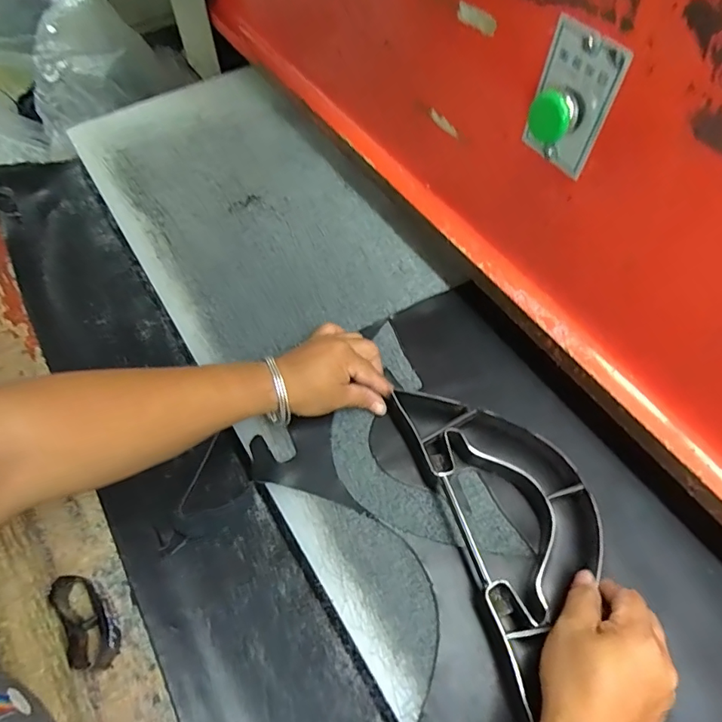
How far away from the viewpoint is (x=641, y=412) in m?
0.412

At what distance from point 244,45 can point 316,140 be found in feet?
0.806

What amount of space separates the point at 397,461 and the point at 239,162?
46.2 centimetres

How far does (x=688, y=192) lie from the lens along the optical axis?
32.2 centimetres

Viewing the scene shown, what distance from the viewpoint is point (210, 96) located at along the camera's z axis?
73.5 centimetres

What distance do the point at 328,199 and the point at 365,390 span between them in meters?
0.300

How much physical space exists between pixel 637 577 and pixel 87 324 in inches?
24.46

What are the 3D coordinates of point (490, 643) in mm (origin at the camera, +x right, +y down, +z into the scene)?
(103, 225, 389)

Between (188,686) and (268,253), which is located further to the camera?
(268,253)

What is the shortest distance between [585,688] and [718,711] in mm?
136

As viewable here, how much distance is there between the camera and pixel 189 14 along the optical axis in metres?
0.827

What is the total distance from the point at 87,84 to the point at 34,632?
0.768m

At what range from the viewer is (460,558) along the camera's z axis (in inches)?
16.46

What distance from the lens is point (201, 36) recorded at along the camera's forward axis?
866mm

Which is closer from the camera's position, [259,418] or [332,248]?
[259,418]

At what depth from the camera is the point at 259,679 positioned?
39.9 centimetres

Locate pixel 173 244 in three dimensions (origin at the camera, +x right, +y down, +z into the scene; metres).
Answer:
(-0.228, -0.141, 0.600)

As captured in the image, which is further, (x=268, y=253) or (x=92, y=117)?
(x=92, y=117)

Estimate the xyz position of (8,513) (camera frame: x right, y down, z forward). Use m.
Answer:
(-0.243, 0.105, 0.335)

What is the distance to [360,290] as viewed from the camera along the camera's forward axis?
22.35 inches

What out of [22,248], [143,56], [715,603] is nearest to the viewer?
[715,603]

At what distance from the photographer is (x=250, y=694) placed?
1.288ft

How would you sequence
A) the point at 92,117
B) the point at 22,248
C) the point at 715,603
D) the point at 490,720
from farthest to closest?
the point at 92,117
the point at 22,248
the point at 715,603
the point at 490,720
